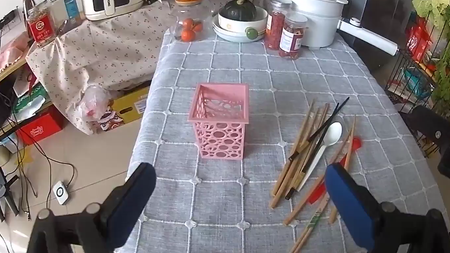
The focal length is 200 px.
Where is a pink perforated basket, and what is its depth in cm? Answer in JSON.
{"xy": [216, 136], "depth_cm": 27.4}
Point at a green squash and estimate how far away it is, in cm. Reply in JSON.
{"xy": [241, 9], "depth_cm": 52.8}
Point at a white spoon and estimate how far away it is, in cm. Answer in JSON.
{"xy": [333, 134], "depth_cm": 34.8}
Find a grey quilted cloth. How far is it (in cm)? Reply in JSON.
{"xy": [203, 251], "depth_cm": 21.2}
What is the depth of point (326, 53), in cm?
56.2
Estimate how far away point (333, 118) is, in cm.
39.0
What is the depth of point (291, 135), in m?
0.36
